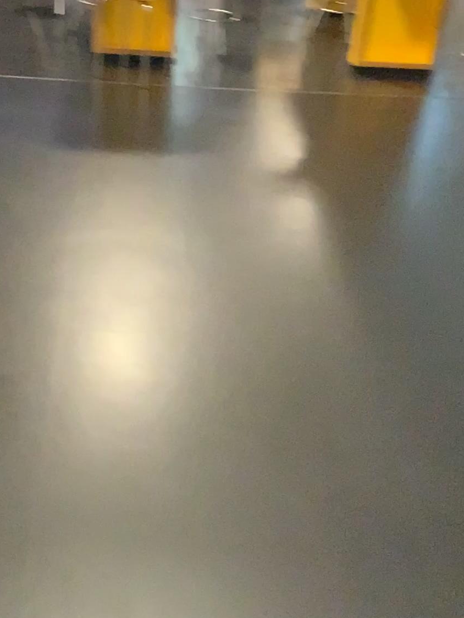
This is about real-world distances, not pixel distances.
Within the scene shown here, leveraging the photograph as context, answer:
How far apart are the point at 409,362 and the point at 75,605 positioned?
47.7 inches

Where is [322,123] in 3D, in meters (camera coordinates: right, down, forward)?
(0.44, -0.89, 4.17)

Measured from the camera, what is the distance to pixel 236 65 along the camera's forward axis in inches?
191

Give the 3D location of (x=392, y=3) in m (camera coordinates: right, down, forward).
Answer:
(0.90, -1.69, 4.81)

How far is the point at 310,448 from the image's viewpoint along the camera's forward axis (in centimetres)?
214

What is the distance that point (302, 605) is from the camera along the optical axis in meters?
1.74

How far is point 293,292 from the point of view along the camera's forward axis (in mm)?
2780

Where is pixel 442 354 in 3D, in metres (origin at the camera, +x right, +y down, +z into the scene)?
(0.60, 0.13, 2.55)

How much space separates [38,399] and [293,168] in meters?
1.84

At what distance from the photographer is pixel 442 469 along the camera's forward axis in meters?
2.12

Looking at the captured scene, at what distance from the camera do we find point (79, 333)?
2.45 metres

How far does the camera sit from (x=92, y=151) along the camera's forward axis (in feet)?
11.8

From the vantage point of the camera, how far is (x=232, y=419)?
2202 mm

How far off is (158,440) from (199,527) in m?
0.28

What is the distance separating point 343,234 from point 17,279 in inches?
46.6

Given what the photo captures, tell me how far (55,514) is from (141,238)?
1301 millimetres

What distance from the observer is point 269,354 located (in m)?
2.47
